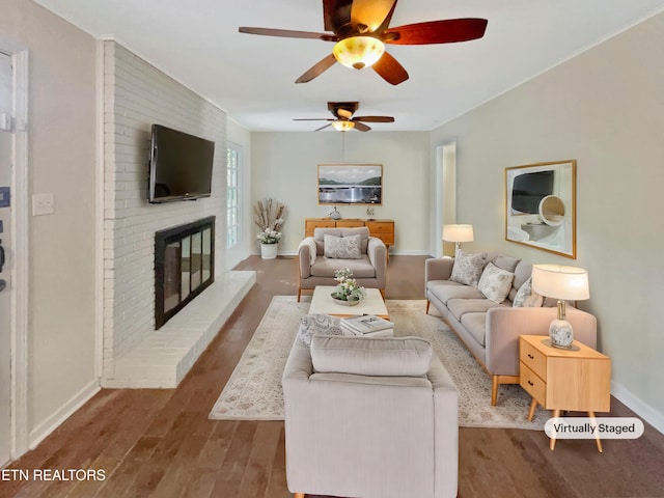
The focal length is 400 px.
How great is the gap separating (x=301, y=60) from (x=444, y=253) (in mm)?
5312

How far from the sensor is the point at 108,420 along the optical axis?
8.47ft

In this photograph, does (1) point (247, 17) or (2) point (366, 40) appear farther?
(1) point (247, 17)

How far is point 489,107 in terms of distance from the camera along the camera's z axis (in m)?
5.14

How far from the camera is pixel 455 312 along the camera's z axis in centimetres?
365

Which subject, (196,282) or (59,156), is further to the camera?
(196,282)

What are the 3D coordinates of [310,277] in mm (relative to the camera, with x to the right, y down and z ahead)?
(-280, 376, 5301)

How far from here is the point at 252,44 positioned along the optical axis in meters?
3.18

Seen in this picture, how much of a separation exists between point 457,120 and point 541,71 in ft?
8.94

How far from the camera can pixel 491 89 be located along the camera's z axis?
15.1ft

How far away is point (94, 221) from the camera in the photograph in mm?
2914

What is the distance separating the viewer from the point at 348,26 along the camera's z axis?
6.71ft

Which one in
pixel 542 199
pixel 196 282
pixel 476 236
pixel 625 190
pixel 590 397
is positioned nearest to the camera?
pixel 590 397

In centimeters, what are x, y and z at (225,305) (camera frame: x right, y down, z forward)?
(-119, 63, 449)

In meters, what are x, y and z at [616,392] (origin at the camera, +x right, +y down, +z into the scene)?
(2.05, 1.03, 2.89)

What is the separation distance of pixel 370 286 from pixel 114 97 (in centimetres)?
350

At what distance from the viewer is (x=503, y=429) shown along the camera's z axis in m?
2.52

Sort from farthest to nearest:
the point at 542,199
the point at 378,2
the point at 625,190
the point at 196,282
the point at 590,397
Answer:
1. the point at 196,282
2. the point at 542,199
3. the point at 625,190
4. the point at 590,397
5. the point at 378,2

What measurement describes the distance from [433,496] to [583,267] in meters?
2.39

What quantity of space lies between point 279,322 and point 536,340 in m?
2.69

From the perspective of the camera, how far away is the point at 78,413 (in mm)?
2662

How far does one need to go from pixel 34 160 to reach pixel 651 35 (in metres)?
3.83

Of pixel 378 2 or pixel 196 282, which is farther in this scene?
pixel 196 282
